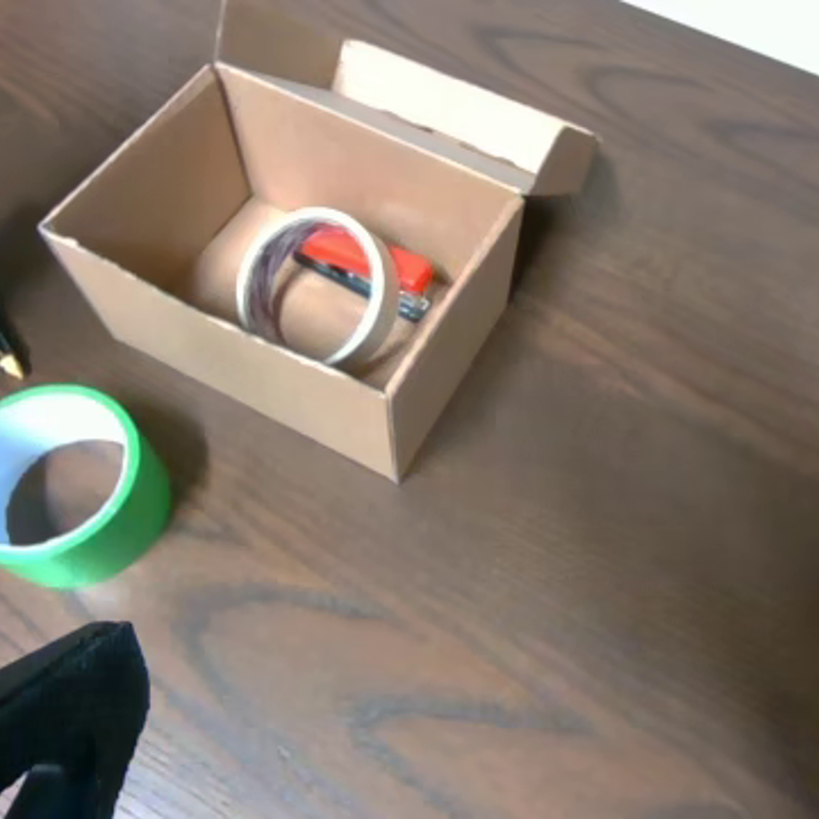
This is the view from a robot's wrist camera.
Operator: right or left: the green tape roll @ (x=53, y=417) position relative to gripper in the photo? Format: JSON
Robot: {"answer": "left"}
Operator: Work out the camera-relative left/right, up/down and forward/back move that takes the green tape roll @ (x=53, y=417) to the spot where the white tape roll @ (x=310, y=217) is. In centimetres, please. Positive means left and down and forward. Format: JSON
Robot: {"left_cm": -12.3, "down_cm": -10.9, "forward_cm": 3.2}
